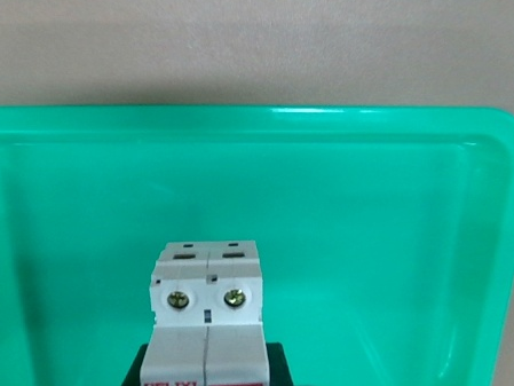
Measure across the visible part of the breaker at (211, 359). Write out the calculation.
Actual size ≈ 3.5 cm
Edges: (144, 359), (267, 359)
Apparent size = 267 − 144 = 123 px
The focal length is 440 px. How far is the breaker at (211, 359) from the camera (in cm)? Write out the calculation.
Distance from the camera = focal length × actual size / apparent size = 440 × 3.5 / 123 = 12.5 cm
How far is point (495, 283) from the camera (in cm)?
25.2
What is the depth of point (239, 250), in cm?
17.2
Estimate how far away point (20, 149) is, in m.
0.251
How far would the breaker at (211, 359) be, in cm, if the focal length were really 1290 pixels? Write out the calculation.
Distance from the camera = focal length × actual size / apparent size = 1290 × 3.5 / 123 = 36.7 cm
